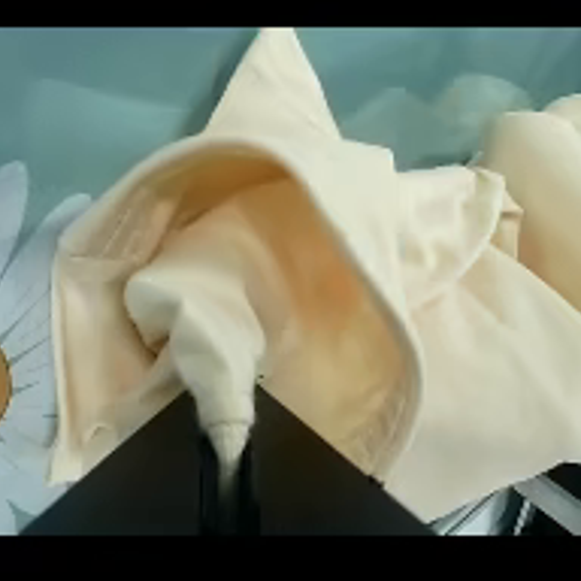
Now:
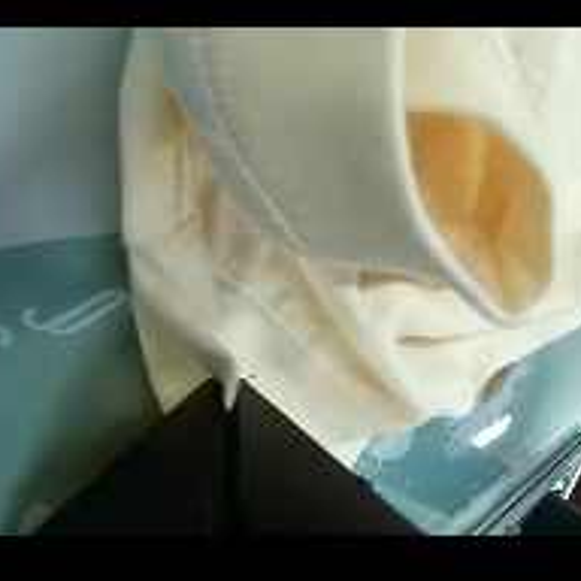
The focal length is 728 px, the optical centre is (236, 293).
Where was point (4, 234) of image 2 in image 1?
out of view
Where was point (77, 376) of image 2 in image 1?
out of view
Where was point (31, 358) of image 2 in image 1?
out of view
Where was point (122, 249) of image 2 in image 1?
out of view
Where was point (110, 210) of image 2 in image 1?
out of view
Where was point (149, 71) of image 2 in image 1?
out of view
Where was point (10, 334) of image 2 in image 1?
out of view
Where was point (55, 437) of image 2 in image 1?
out of view
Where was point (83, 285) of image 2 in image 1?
out of view
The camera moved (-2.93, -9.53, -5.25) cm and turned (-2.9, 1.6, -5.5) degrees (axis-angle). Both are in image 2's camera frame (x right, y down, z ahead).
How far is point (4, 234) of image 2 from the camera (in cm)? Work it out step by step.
Match in image 1: out of view, so can't triangulate
Depth by eye ≈ 15.4 cm
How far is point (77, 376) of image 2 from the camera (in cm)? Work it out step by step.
Match in image 1: out of view, so can't triangulate
Depth by eye ≈ 18.6 cm
